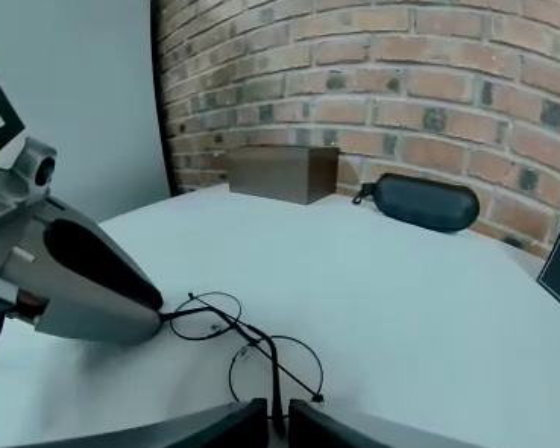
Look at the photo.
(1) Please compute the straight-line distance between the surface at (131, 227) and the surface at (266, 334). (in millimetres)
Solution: 340 millimeters
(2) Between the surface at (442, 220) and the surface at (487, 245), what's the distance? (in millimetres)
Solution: 94 millimeters
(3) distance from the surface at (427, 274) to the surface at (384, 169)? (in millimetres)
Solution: 273 millimeters
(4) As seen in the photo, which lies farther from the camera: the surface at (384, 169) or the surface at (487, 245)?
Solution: The surface at (384, 169)
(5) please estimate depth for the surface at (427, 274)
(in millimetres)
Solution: 214 millimeters
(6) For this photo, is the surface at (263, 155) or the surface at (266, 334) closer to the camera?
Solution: The surface at (266, 334)
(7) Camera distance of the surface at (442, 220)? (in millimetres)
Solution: 304 millimeters
